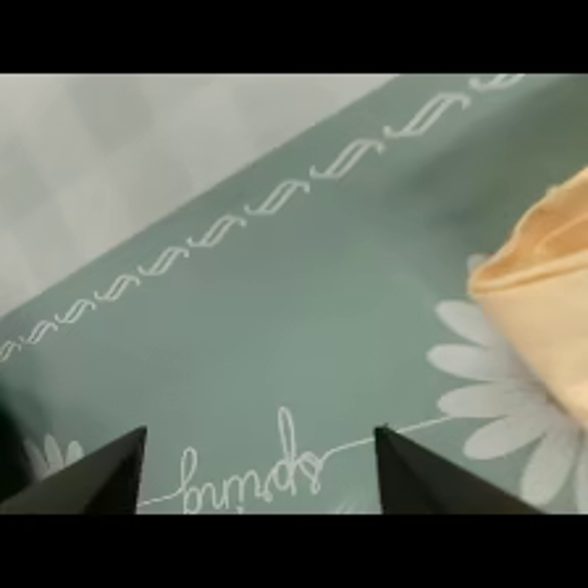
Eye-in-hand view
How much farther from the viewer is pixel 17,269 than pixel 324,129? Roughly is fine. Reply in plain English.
10cm.
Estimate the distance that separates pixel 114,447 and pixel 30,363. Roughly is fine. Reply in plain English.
roughly 22cm
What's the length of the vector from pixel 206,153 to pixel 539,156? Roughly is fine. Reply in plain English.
Roughly 14cm in a straight line.
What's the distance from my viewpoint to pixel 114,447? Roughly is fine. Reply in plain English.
Its depth is about 17cm.
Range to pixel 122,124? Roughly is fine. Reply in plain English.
It's 29cm away.
